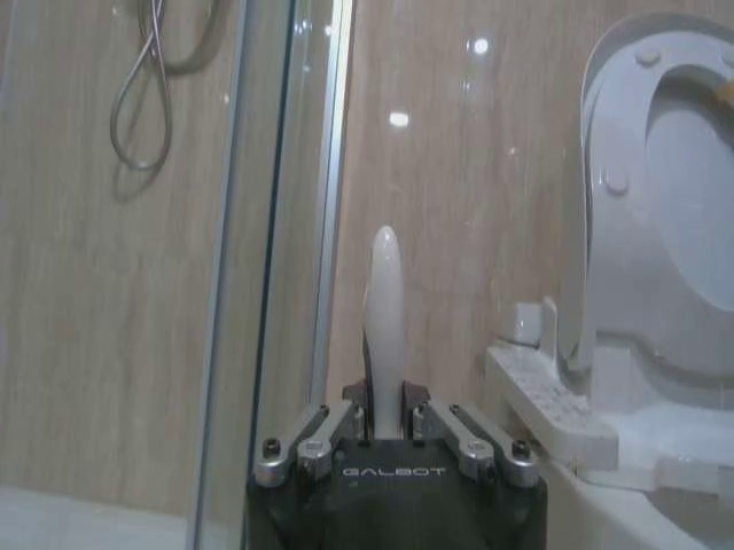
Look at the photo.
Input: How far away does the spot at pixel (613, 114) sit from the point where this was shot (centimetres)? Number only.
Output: 56.2
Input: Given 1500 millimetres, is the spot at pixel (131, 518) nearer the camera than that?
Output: Yes
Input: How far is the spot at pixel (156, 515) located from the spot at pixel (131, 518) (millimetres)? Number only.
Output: 55
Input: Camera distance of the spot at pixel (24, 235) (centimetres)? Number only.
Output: 91.9
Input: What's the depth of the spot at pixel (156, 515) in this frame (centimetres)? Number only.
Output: 87.1
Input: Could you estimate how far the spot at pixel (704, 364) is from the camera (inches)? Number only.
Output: 20.1
